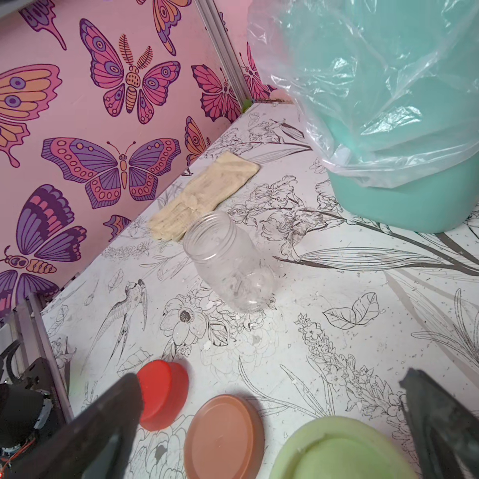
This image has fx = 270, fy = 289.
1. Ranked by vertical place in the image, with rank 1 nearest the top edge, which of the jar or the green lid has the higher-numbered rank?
the green lid
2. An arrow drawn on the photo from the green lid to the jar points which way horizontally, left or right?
left
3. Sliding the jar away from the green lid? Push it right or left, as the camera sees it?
left
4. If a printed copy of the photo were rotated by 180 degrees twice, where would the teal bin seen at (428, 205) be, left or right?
right
